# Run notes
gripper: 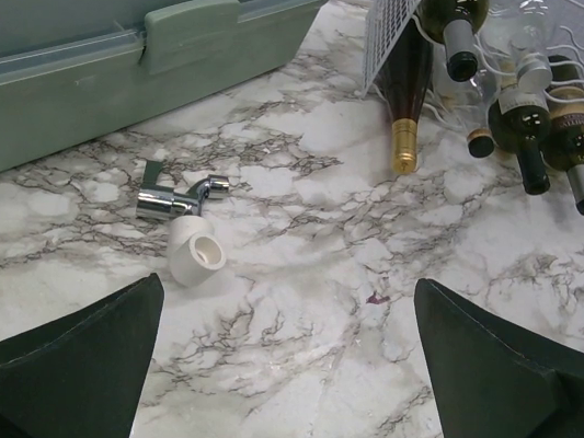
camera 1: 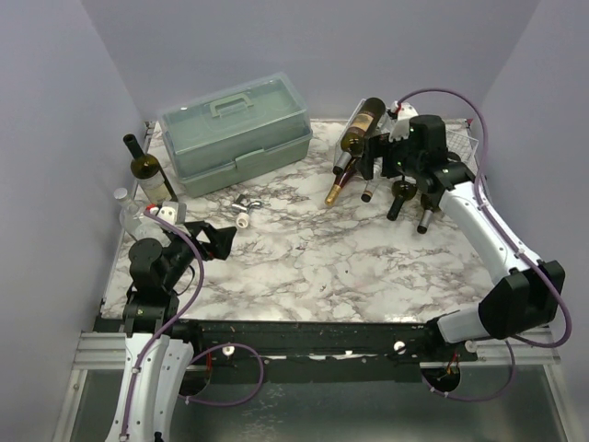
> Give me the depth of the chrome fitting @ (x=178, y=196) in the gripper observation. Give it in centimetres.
38.2cm
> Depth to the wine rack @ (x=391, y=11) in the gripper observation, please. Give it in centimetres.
55.3cm
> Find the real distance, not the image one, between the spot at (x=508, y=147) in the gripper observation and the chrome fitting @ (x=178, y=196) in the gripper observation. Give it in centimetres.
46.2cm
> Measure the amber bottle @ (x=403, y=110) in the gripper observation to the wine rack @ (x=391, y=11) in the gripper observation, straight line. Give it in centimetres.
13.9cm
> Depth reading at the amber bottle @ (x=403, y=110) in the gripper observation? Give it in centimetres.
51.8cm
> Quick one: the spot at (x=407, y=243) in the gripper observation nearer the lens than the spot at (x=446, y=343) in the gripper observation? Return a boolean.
false
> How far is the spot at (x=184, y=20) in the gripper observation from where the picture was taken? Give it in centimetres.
34.5cm
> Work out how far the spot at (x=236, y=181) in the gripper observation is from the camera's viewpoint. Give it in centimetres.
44.3cm
